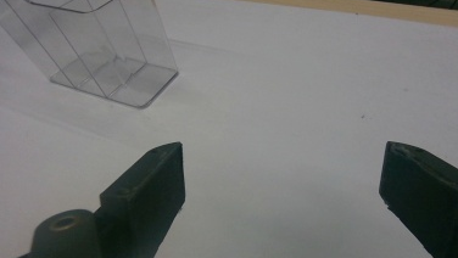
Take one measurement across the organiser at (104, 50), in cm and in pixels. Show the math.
Physical size ≈ 12.9 cm
Edge pixels: (23, 51), (171, 51)
Size in pixels = 171 - 23 = 148 px
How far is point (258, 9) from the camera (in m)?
0.341
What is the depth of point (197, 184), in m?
0.182
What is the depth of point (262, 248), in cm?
15.3
